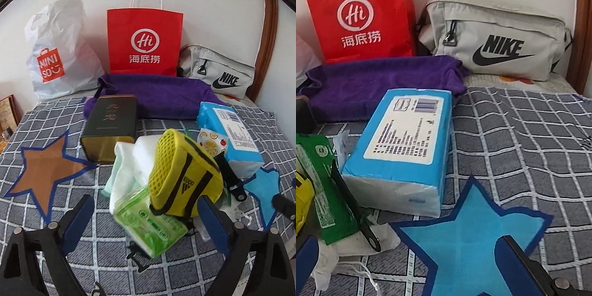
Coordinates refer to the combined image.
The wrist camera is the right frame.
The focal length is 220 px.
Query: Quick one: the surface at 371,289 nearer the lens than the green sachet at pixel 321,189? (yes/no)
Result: Yes.
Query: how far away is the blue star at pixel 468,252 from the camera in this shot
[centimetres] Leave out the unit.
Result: 18
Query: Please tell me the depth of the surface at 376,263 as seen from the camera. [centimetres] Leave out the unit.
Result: 16
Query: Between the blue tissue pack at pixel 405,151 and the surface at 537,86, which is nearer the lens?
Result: blue tissue pack at pixel 405,151
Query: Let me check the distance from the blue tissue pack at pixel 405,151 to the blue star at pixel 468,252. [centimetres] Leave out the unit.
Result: 11
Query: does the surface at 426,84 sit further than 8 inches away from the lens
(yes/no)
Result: Yes.
